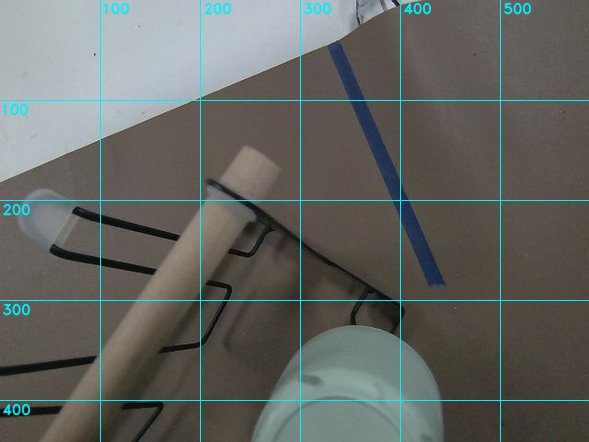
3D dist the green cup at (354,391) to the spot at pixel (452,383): 15.7 centimeters.
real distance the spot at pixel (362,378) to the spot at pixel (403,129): 20.8 centimeters.
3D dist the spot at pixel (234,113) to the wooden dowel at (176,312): 21.6 centimeters.
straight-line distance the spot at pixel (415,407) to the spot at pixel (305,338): 15.2 centimeters.
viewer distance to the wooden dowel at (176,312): 14.2 centimeters.
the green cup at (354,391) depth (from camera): 13.5 centimeters.
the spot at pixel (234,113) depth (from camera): 32.7 centimeters.
